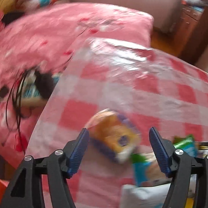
Operator: How wide is the orange-and-purple snack packet @ column 115, row 139, so I know how far to open the claw? Reply in plain English.
Robot: To fit around the orange-and-purple snack packet @ column 115, row 139, the fingers should spread 0.080 metres.
Operator: What depth does the camera see the orange-and-purple snack packet @ column 115, row 139 at? Reply in plain English.
Robot: The range from the camera to the orange-and-purple snack packet @ column 115, row 139 is 0.154 metres.
